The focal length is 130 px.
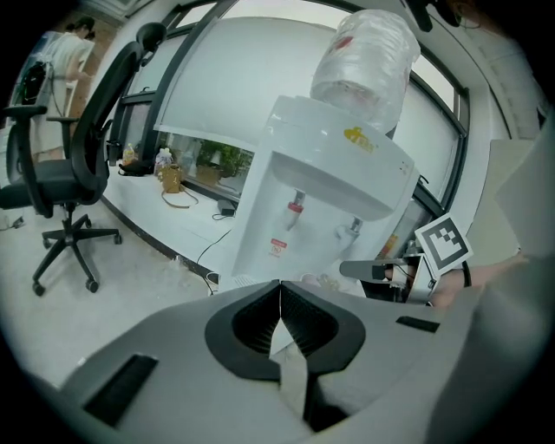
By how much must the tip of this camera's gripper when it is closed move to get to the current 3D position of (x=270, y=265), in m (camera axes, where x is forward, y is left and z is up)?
(0.189, 0.027, -0.054)

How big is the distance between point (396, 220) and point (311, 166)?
19.9 cm

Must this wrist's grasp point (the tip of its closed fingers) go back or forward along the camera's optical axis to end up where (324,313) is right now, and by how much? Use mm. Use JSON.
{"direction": "back", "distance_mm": 52}

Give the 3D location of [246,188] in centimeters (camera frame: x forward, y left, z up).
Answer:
(21.8, 5.4, 5.5)

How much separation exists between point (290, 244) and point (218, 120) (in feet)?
3.225

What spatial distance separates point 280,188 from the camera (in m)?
0.241

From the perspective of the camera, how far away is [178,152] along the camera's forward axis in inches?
35.32

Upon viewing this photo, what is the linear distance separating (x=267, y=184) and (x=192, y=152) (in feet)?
3.572

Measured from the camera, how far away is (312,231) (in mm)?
264

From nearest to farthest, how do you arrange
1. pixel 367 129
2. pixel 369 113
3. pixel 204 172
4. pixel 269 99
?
pixel 367 129
pixel 369 113
pixel 269 99
pixel 204 172

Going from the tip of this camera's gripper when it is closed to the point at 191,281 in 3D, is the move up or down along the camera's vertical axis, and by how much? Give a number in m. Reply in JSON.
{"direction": "down", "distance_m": 0.302}

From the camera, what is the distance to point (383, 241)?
0.222 m

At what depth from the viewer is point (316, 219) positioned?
255 millimetres

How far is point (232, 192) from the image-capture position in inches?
38.56

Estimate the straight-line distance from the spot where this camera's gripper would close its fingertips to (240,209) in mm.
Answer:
162

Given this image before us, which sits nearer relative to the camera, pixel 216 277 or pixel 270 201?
pixel 270 201

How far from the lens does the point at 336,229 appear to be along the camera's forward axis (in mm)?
257

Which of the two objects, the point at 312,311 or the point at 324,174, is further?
the point at 324,174

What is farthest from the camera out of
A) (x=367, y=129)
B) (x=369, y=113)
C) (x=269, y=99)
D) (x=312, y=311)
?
(x=269, y=99)

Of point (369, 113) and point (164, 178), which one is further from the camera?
point (164, 178)

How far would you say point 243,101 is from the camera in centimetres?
67.5

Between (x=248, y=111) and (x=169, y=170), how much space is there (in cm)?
62.5

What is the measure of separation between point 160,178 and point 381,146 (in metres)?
1.192

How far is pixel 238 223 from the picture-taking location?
241 mm

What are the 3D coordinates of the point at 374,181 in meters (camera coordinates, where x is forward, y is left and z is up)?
(0.184, -0.159, 0.065)

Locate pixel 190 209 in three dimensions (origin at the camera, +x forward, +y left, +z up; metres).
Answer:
(0.621, 0.469, 0.059)

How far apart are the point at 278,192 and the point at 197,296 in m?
0.720
